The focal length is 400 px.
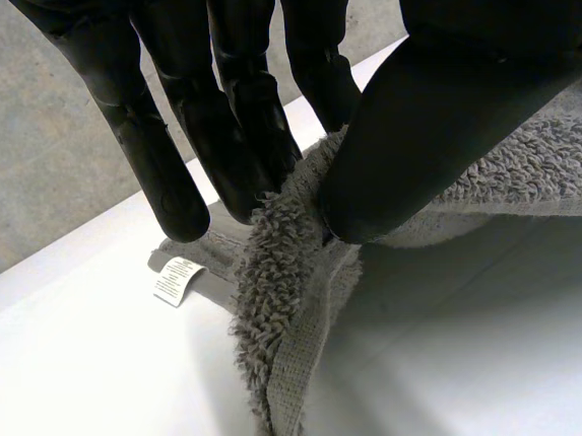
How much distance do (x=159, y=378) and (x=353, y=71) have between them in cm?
61.7

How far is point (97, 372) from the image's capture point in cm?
30.9

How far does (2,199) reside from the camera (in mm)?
590

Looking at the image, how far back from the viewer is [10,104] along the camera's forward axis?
0.559 metres

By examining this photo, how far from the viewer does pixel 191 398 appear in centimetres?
24.7

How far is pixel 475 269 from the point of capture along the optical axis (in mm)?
230

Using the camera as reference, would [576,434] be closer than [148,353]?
Yes

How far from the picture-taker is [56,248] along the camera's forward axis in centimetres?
60.0

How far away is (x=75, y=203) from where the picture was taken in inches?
24.92

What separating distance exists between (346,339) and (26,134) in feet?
1.877

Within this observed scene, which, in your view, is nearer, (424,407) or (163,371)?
(424,407)

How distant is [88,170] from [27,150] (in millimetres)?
83

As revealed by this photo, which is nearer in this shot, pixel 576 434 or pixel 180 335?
pixel 576 434

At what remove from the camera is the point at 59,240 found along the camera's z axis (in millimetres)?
629

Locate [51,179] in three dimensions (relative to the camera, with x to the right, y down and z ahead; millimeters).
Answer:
(-363, -58, 609)

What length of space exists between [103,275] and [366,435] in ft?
1.192

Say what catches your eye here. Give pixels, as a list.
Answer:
- white care label (178, 280)
- towel (278, 297)

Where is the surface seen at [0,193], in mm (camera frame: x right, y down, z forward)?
(-424, -36, 587)
